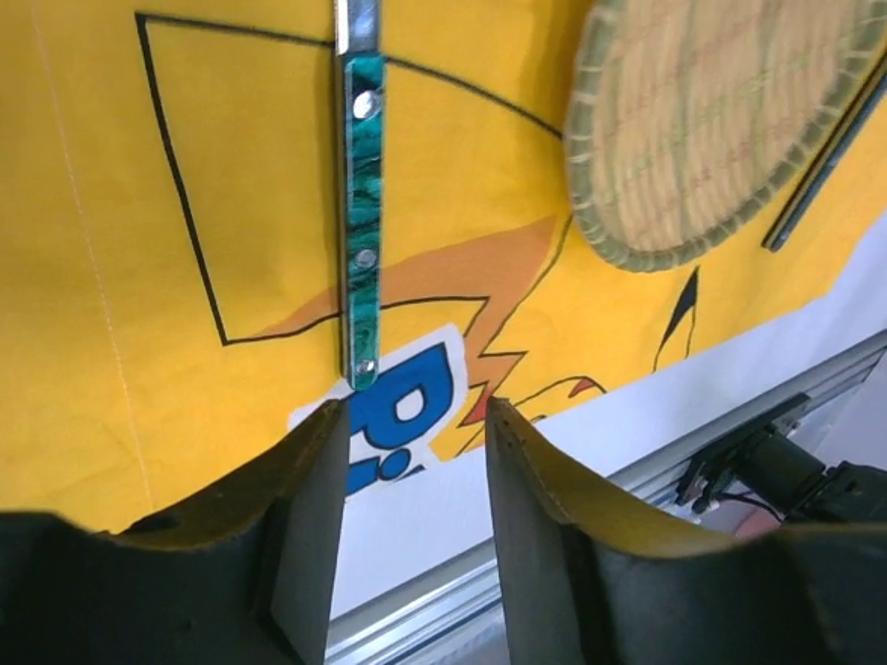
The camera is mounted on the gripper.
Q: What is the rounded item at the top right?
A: A woven mat or basket
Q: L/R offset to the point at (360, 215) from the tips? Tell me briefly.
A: For the point at (360, 215): 1.6 cm left.
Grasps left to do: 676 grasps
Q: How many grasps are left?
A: There are 676 grasps left to do.
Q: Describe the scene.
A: A yellow printed cloth with black outlines and blue lettering lies on a white surface. On it are a slim utensil with a green, riveted grip, a woven mat with a green edge, and a thin dark stick-like item. Two dark gripper fingers reach in from the bottom, and a metal rail with a black fitting is at the lower right.
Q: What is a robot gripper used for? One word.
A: Grasping
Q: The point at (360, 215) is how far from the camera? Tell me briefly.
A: 16.9 cm.
